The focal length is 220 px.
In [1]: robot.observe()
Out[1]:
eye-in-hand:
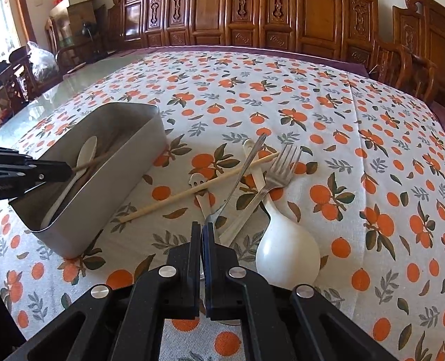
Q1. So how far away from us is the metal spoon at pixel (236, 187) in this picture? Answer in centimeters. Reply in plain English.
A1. 22.7 centimetres or so.

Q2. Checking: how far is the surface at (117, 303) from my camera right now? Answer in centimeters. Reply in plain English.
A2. The depth is 6.4 centimetres.

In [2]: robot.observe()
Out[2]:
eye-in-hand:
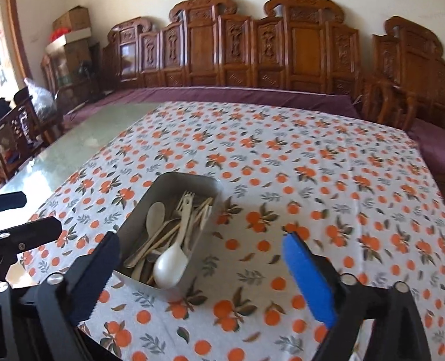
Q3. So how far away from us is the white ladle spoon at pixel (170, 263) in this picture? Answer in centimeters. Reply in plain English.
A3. Around 26.6 centimetres.

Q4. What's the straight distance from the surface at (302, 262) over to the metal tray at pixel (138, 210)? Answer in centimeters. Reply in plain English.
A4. It's about 29.5 centimetres.

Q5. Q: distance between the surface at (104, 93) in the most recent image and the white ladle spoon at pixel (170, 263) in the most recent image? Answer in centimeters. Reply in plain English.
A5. About 190.0 centimetres.

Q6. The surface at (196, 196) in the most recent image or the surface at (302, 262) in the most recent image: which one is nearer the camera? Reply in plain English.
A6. The surface at (302, 262) in the most recent image is nearer.

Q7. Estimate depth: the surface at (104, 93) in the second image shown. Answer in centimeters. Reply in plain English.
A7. Looks like 162.6 centimetres.

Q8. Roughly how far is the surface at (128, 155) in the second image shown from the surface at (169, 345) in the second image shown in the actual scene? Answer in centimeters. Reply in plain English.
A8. roughly 48.5 centimetres

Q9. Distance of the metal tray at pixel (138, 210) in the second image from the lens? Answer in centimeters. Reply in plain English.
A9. Roughly 33.2 centimetres.

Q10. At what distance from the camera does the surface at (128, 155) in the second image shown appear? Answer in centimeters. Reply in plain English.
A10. Roughly 55.3 centimetres from the viewpoint.

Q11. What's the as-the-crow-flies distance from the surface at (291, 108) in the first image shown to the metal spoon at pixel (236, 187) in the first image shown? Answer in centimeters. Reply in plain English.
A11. I'd say 20.1 centimetres.

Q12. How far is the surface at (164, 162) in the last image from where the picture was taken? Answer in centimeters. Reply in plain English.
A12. Roughly 51.2 centimetres.

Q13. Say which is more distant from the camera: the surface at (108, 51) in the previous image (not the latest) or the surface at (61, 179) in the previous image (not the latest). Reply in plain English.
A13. The surface at (108, 51) in the previous image (not the latest) is the more distant one.

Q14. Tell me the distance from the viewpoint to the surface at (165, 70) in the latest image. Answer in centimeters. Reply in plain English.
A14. 146.8 centimetres from the camera.

